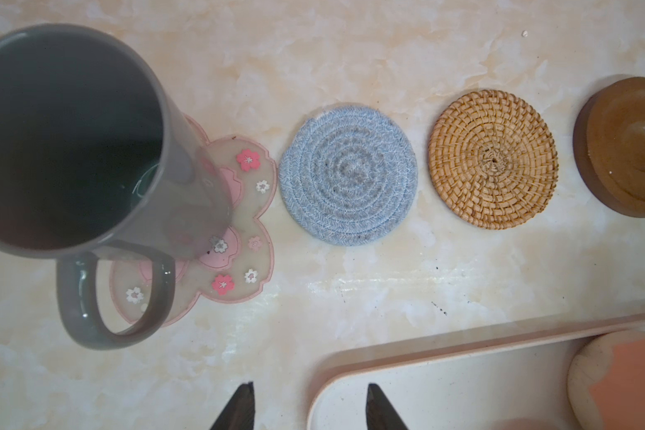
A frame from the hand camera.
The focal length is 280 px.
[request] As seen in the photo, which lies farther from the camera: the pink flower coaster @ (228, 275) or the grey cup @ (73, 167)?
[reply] the pink flower coaster
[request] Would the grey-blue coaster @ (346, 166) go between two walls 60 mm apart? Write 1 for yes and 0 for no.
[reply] 0
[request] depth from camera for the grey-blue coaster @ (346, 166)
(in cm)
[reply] 21.7 cm
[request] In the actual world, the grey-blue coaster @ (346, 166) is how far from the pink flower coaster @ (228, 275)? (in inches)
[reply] 4.7 in
